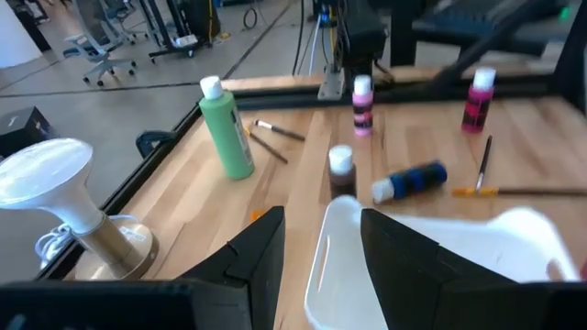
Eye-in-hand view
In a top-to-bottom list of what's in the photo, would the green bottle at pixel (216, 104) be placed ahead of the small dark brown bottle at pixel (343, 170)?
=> yes
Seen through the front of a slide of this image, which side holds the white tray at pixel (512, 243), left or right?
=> right
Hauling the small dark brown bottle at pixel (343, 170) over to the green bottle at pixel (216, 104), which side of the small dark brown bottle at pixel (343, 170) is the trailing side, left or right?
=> right
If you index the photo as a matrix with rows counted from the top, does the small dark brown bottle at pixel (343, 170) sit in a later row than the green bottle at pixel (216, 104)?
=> yes
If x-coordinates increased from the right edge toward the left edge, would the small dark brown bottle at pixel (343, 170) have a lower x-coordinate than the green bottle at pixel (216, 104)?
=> yes
